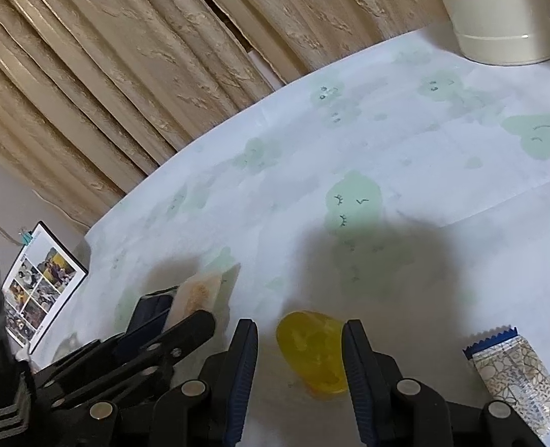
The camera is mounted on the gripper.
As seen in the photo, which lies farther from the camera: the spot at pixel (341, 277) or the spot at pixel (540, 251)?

spot at pixel (341, 277)

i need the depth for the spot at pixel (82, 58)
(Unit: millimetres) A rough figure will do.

664

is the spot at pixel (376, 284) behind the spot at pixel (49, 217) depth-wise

no

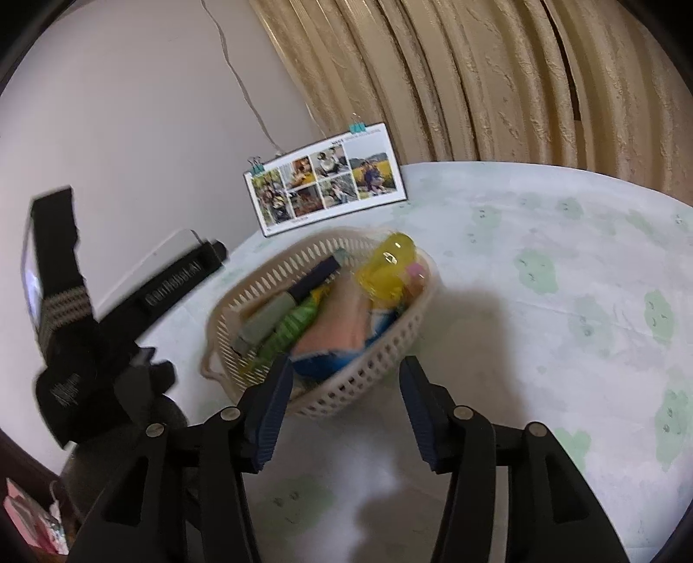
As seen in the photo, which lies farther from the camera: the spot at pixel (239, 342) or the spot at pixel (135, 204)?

spot at pixel (135, 204)

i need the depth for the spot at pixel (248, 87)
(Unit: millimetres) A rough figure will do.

782

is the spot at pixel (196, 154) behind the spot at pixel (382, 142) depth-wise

yes

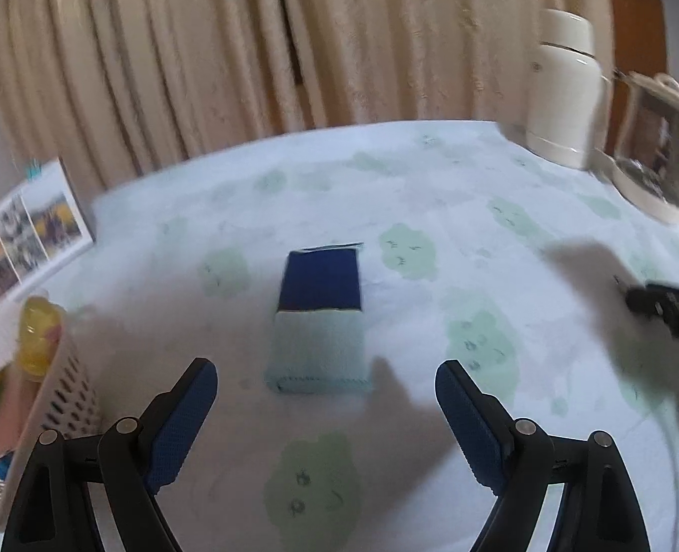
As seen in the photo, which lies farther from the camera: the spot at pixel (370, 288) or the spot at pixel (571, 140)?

spot at pixel (571, 140)

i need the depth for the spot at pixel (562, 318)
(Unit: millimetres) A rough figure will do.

171

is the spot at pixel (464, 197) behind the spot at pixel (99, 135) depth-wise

no

